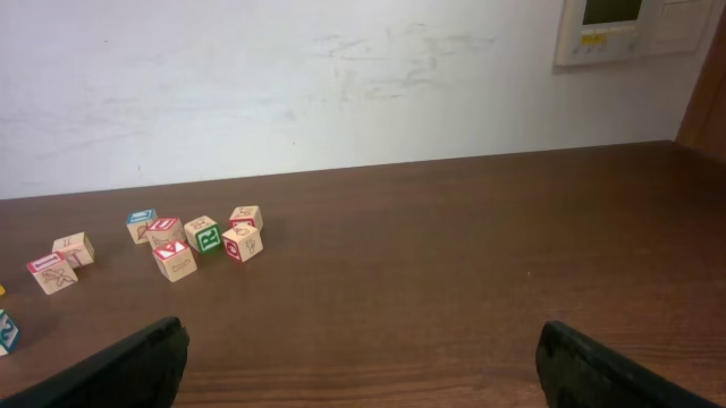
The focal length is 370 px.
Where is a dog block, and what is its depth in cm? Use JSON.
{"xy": [140, 220], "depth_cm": 46.1}
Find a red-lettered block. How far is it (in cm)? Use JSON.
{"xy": [165, 231], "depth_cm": 43.5}
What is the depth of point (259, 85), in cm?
56.3
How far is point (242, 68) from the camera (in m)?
0.549
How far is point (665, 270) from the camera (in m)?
0.358
